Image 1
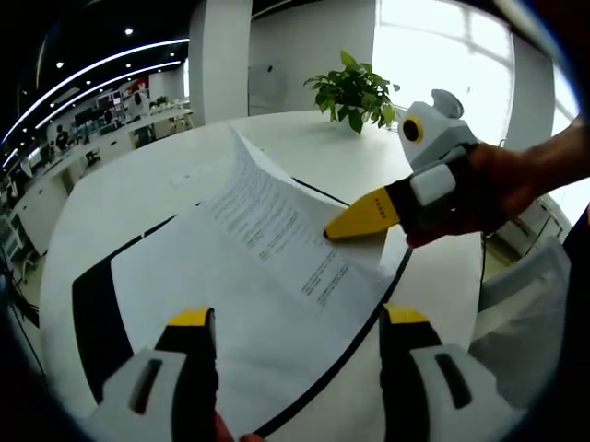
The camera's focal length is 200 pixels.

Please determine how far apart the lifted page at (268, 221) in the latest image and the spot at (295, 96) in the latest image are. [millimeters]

2913 millimeters

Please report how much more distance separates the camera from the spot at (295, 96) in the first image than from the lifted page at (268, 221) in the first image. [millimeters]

Roughly 2220 millimeters farther from the camera.

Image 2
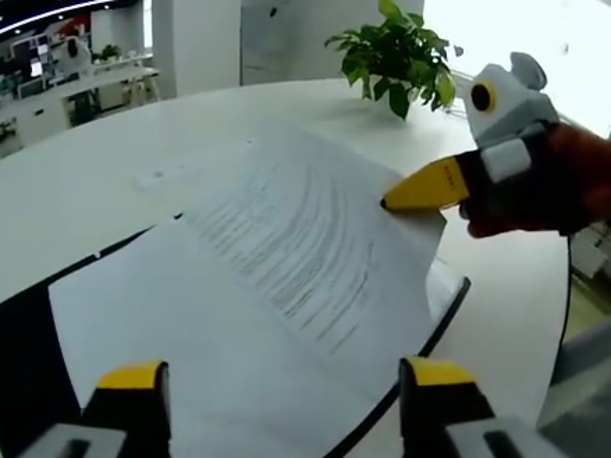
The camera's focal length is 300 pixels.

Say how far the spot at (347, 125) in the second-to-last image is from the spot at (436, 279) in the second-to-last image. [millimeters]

~692 millimeters

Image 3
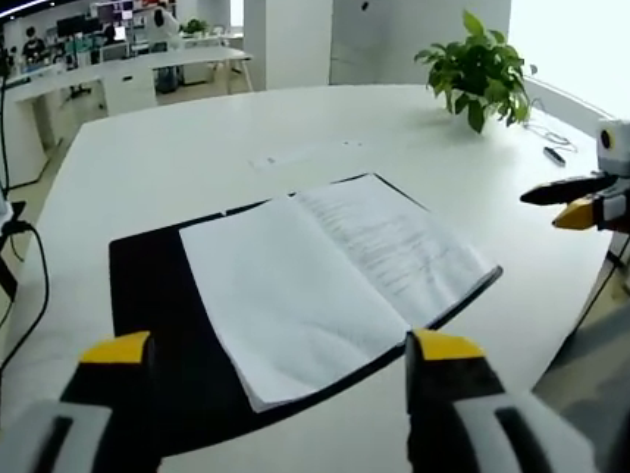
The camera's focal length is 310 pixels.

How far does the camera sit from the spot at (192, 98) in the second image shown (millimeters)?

Approximately 902 millimeters.

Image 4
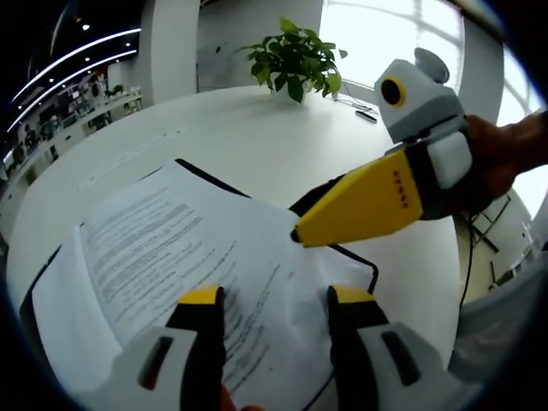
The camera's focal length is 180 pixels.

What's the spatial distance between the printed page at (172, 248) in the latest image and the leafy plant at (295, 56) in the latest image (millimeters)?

I get 679 millimeters.

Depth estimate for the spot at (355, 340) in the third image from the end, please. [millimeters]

228 millimeters or so.

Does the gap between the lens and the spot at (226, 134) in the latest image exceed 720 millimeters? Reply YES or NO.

NO

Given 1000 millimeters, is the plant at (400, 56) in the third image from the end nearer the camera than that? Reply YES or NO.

YES

